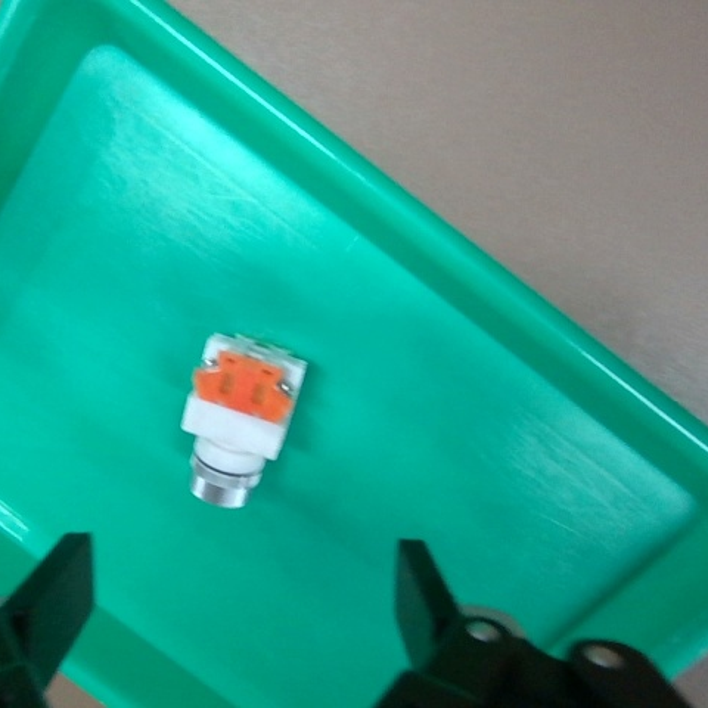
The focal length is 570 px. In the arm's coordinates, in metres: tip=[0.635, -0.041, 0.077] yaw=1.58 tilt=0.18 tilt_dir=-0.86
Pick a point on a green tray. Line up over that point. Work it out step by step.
Green tray: pixel (424, 444)
Spot straight below the gripper: (282, 468)
Offset right in the picture ≈ 0.058 m
Offset up in the picture ≈ 0.013 m
Picture right, in the arm's axes = (cos(yaw), sin(yaw)) = (cos(1.58), sin(1.58)) = (-0.009, 1.000)
Picture up, in the arm's axes = (-sin(yaw), cos(yaw)) = (-1.000, -0.009)
Move = offset right · picture right + offset up · picture up = 0.058 · (-0.009, 1.000) + 0.013 · (-1.000, -0.009) = (-0.014, 0.058) m
Goal = tip + move = (0.635, -0.041) + (-0.014, 0.058) = (0.621, 0.017) m
Distance to move = √((-0.014)² + 0.058²) = 0.060 m
Lined up before moving (within 0.02 m)? 0.060 ≥ 0.02, so no
